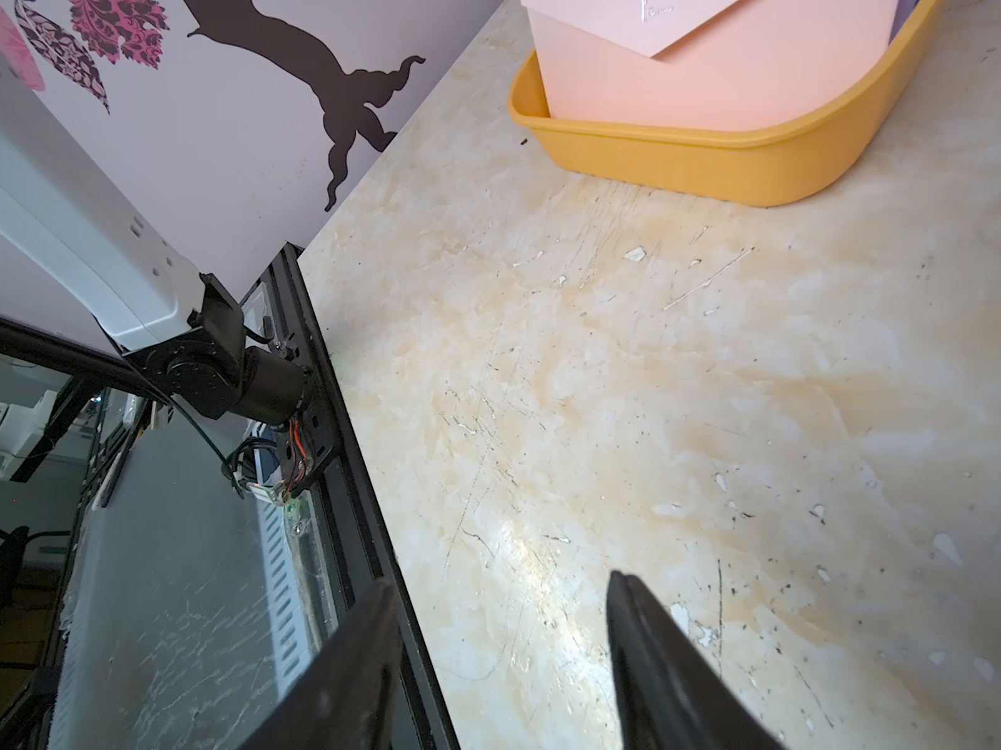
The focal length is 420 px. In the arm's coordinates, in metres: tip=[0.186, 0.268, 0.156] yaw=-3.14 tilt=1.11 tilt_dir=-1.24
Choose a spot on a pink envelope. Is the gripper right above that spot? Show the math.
Pink envelope: pixel (677, 64)
Going straight down, the gripper lands at: (668, 619)
Offset right in the image ~ 0.075 m
Offset up in the image ~ 0.294 m
Image right, in the arm's axes = (cos(yaw), sin(yaw)) = (cos(-3.14), sin(-3.14)) = (-1.000, -0.002)
Image up, in the arm's axes = (-sin(yaw), cos(yaw)) = (0.002, -1.000)
Move = offset right * image right + offset up * image up = 0.075 * (-1.000, -0.002) + 0.294 * (0.002, -1.000) = (-0.074, -0.294) m
New position = tip + move = (0.186, 0.268) + (-0.074, -0.294) = (0.112, -0.026) m
Length of the move = sqrt((-0.074)**2 + (-0.294)**2) = 0.303 m
Lined up (within 0.02 m)? 0.303 >= 0.02, so no
